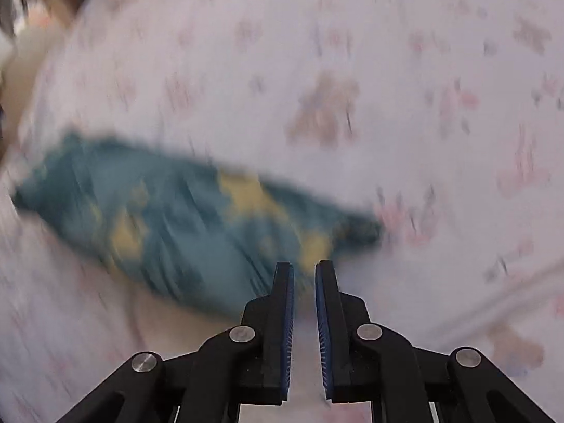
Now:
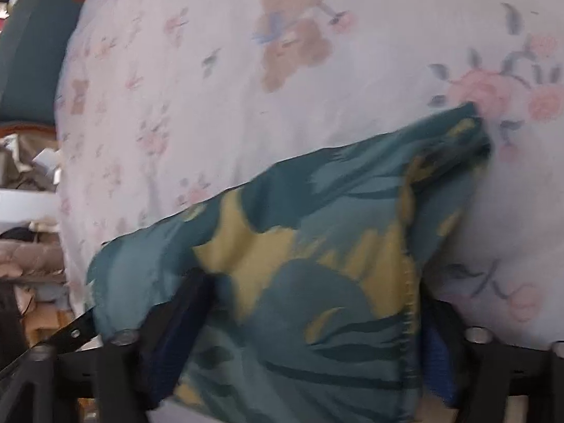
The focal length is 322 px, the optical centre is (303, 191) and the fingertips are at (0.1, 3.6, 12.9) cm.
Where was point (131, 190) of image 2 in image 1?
[135, 116]
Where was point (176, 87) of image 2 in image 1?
[221, 80]
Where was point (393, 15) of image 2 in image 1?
[378, 153]
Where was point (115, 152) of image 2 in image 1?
[134, 76]
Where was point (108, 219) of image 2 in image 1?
[96, 119]
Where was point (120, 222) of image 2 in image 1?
[111, 131]
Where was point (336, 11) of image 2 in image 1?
[353, 126]
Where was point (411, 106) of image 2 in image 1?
[355, 200]
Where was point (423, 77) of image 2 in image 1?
[370, 191]
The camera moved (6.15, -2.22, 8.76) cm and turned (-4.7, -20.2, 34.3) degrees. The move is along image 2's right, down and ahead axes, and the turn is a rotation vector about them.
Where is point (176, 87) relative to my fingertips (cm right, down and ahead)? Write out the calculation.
In image 1: (221, 80)
Lens distortion: noticeable, but triangulation still works here
Corrected for the turn = (221, 80) rotated by (4.7, 20.2, -34.3) degrees = (275, 90)
Parallax in x = 275 - 176 = 99 px
Pixels from centre = 275 - 303 = -28 px
Depth = (focal length * move right - pixels from centre * move ahead) / parallax = (322 * 6.15 - (-28) * 8.76) / 99 = (1980.3 - (-245.28)) / 99 = 2225.58 / 99 = 22.5 cm
Right of the camera: about -9.7 cm
Down from the camera: about -8.0 cm
Offset = (right, down, depth) - fingertips = (-9.7, -8.0, 22.5) - (0.1, 3.6, 12.9) = (-9.8, -11.6, 9.6) cm
Between the fingers? no
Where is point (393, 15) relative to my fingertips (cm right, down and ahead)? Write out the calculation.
In image 1: (378, 153)
Lens distortion: too large to triangulate
Depth: about 11.6 cm
Right of the camera: about 3.8 cm
Down from the camera: about -7.4 cm
Offset = (right, down, depth) - fingertips = (3.8, -7.4, 11.6) - (0.1, 3.6, 12.9) = (3.7, -11.0, -1.3) cm
Between the fingers? no
